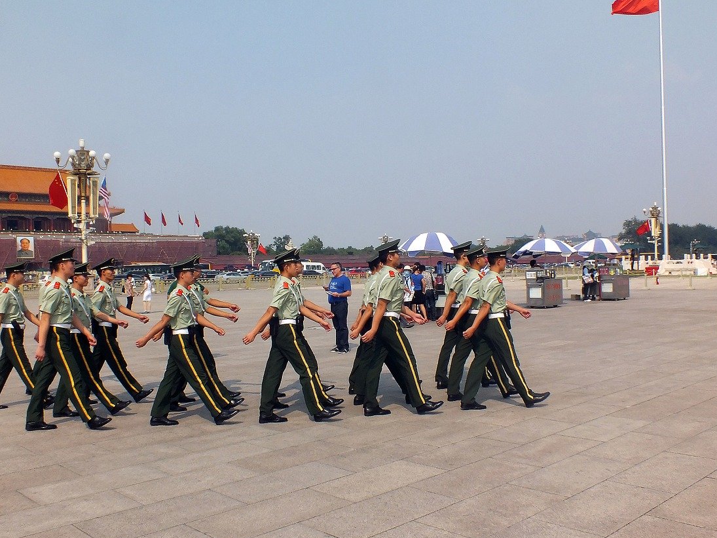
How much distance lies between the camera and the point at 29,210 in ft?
182

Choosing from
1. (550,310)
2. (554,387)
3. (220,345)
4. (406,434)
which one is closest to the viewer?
(406,434)

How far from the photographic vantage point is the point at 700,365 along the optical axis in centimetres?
894

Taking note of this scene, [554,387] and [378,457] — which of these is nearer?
[378,457]

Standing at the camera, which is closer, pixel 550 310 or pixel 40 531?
pixel 40 531

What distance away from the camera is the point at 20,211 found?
54987 millimetres

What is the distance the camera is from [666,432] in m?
5.61

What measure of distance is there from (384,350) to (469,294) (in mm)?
1111

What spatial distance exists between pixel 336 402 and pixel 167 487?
8.52 feet

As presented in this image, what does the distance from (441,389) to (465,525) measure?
13.4ft

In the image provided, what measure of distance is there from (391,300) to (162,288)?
31.2 m

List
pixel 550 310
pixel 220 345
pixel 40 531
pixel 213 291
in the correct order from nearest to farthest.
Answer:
pixel 40 531, pixel 220 345, pixel 550 310, pixel 213 291

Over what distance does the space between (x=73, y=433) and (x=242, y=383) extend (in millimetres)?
2623

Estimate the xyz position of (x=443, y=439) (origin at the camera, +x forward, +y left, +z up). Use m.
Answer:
(5.52, -0.68, -1.36)

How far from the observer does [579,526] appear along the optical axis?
145 inches

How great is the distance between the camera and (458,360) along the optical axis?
702 cm

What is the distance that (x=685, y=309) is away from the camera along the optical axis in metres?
17.7

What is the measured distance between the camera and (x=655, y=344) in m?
11.1

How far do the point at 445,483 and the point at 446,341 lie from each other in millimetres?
3374

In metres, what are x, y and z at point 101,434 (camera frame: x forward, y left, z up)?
(5.89, 2.23, -1.44)

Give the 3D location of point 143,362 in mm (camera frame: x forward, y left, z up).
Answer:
(10377, 3282, -1418)

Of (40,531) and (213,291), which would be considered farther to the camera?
(213,291)

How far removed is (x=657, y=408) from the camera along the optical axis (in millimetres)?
6488
